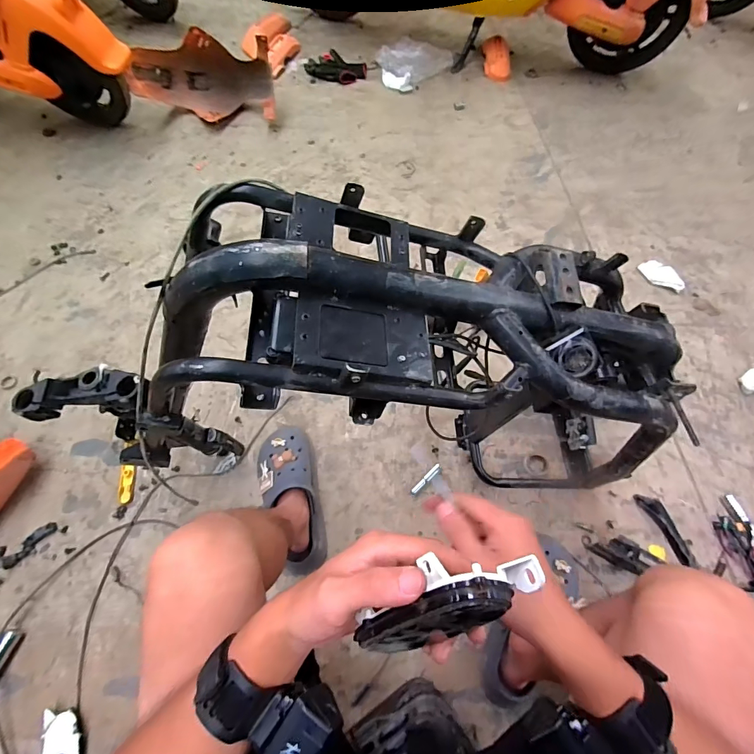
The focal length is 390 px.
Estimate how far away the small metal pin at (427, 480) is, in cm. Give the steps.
Edges: (412, 495), (441, 467)
True size ≈ 8.3 cm
Apparent size = sqrt((441 - 412)^2 + (495 - 467)^2) = 40 px
Depth = focal length * true size / apparent size = 390 * 8.3 / 40 = 80.9 cm
